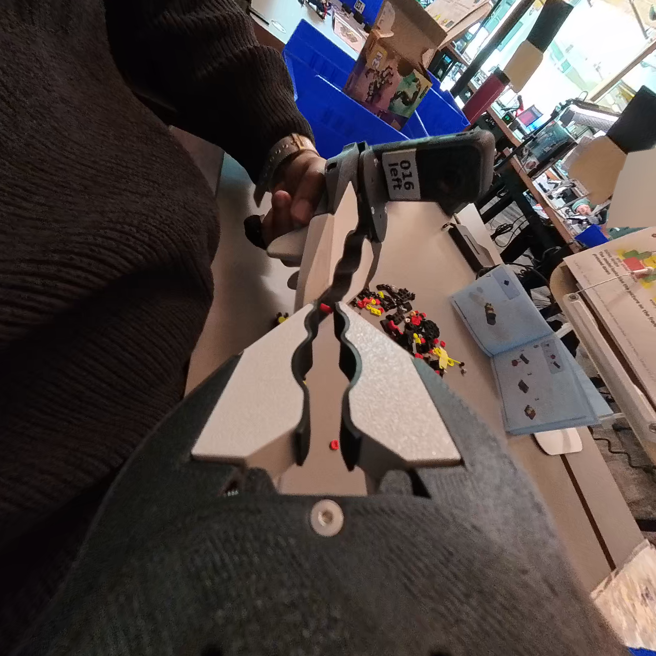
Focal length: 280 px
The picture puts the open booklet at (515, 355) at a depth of 45.6 cm.
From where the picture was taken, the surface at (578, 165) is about 164.8 cm away.
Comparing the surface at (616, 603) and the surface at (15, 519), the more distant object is the surface at (616, 603).
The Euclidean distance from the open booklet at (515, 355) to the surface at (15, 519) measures 55.9 cm.
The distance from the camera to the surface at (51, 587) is 14.4 cm.
